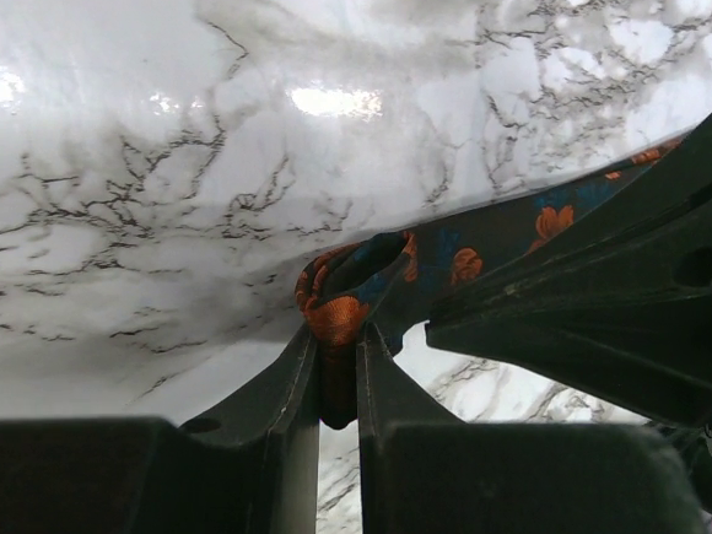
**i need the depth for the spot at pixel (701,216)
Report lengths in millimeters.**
Looks like 98 mm.

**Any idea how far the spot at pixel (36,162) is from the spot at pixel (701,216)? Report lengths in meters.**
About 0.160 m apart.

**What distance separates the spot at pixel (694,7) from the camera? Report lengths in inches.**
Estimated at 12.3 in.

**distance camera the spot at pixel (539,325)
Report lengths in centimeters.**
Looks like 13.1 cm.

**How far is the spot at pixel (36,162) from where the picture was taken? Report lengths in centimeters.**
Its depth is about 12.7 cm.

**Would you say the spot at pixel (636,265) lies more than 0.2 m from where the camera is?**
No

